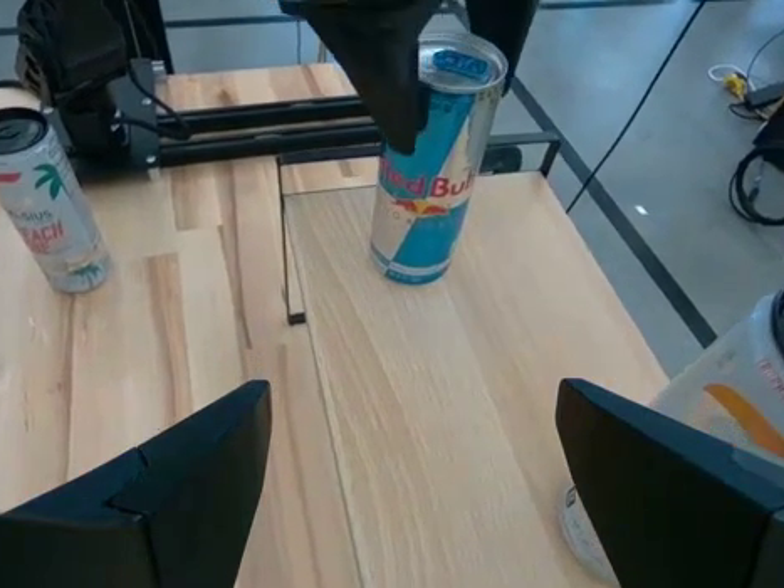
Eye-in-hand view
Q1. If the blue-tab can at (425, 187) shifted slightly left in the frame, would the horizontal distance between the blue-tab can at (425, 187) and the black-topped can at (14, 145) shrink?
A1. yes

Q2. After a horizontal flip (left swapped with right), which half of the image would the black-topped can at (14, 145) be in, right or left?
A2. right

